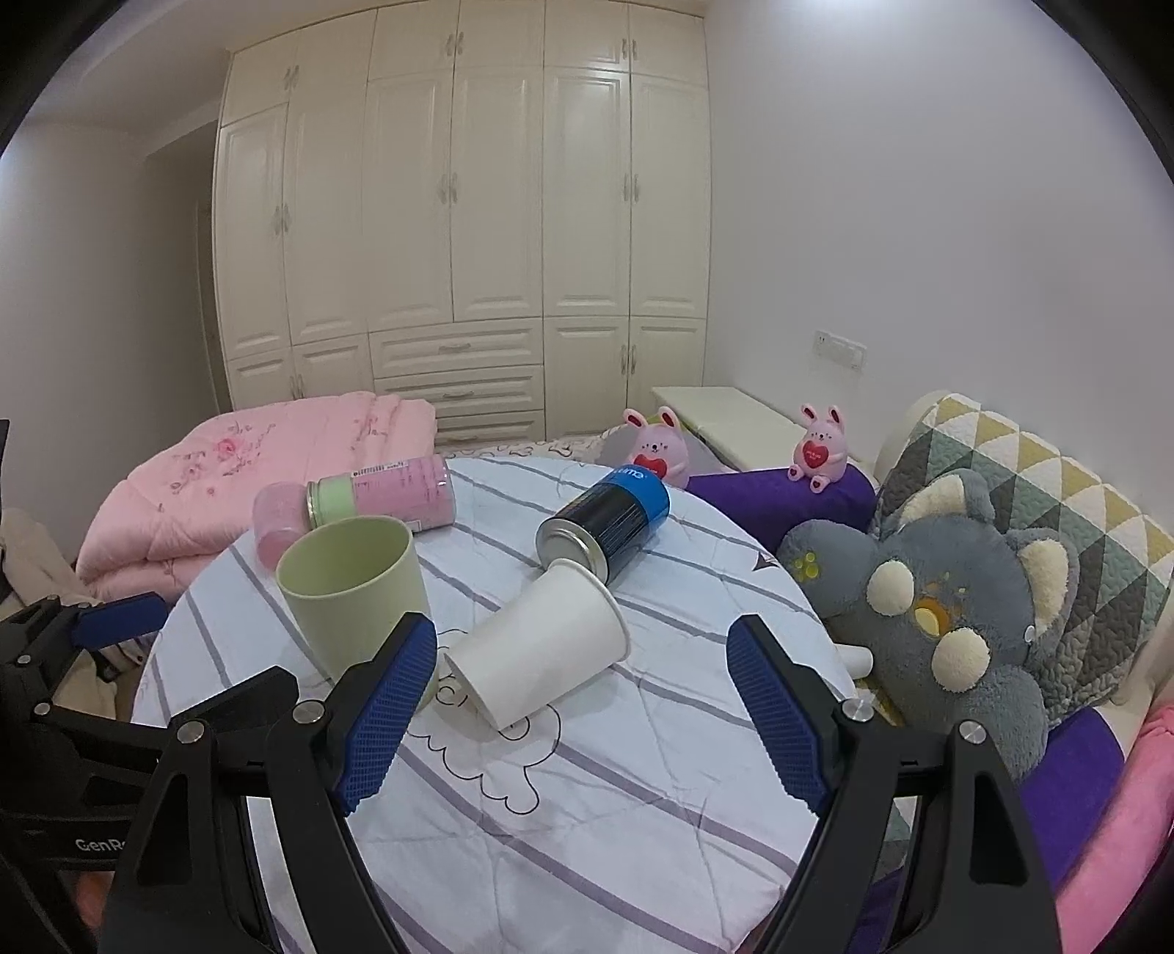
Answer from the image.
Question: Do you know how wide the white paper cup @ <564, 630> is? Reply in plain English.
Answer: Somewhere near 6 cm.

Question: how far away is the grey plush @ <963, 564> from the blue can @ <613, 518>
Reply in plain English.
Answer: They're about 58 cm apart.

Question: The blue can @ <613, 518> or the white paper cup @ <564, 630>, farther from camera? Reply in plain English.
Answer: That would be the blue can.

